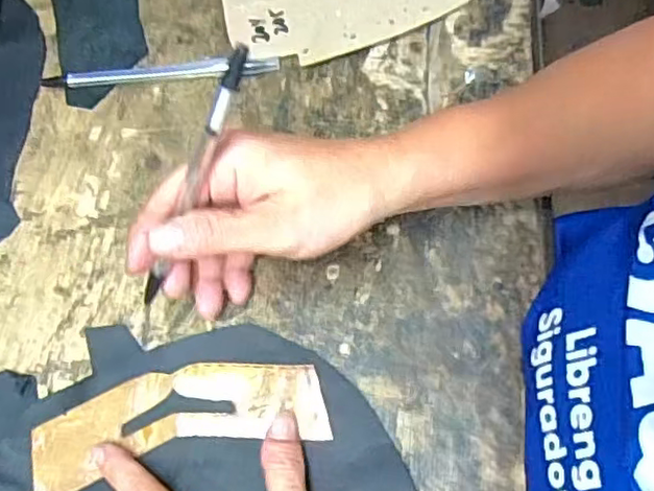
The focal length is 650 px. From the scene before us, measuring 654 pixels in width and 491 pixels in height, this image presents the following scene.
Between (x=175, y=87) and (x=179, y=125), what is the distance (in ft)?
0.09

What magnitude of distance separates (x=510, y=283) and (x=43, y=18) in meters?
0.34

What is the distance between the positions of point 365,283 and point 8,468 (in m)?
0.20

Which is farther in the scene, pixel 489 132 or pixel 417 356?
pixel 417 356

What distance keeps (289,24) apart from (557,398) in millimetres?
271

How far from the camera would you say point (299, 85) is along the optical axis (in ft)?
1.30

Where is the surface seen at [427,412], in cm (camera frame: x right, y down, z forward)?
(4.9, 8.2, 32.2)

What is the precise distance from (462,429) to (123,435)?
0.547 feet

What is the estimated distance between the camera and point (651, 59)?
313mm

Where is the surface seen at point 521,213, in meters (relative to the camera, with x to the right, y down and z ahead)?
(0.106, -0.017, 0.359)

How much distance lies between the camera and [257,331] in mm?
338

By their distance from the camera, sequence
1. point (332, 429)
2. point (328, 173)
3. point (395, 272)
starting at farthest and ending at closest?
point (395, 272), point (332, 429), point (328, 173)

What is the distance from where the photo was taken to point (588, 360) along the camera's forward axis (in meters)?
0.28

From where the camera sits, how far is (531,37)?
0.41 meters

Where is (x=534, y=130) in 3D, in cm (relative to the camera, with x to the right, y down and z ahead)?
(9.7, -5.4, 30.7)

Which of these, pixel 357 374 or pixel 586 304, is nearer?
pixel 586 304

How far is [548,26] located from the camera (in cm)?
133.6

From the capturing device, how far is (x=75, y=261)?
35.9 centimetres

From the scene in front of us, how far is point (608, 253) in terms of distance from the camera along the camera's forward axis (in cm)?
31.3

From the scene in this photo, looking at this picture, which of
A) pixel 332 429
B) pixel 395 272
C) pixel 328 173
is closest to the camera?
pixel 328 173

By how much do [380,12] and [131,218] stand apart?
0.20 m

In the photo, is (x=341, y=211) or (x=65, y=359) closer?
(x=341, y=211)

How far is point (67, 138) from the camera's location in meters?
0.39
